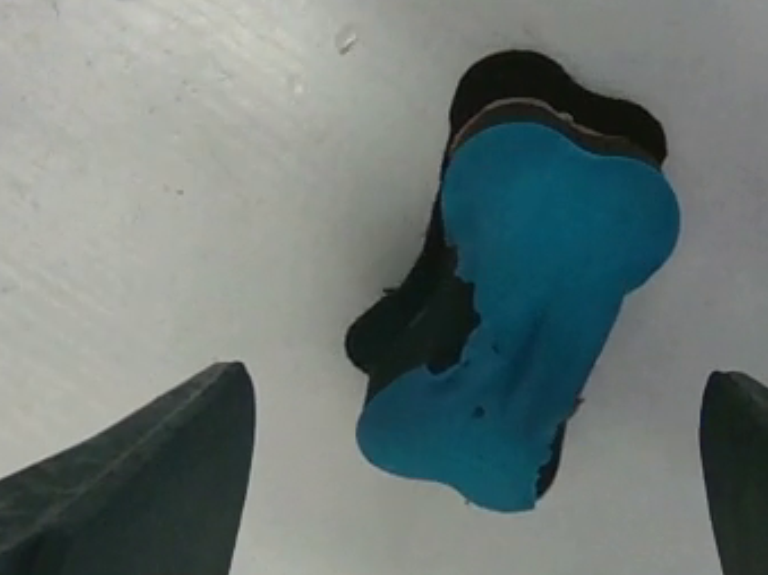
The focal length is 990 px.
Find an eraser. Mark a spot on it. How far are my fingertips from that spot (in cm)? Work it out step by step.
Where the fingertips would meet: pixel (473, 384), depth ≈ 14.9 cm
Eraser: pixel (526, 299), depth ≈ 16.1 cm
Ahead = object depth - fingertip depth = 16.1 - 14.9 = 1.2 cm
Right of the fingertips ≈ 0.8 cm
Down from the fingertips ≈ -1.2 cm
Straight-line distance = sqrt(ahead^2 + right^2 + down^2) = sqrt(1.2^2 + 0.8^2 + (-1.2)^2) = 1.9 cm
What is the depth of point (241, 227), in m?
0.181
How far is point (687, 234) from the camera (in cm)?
18.0
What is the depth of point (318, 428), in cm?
19.9
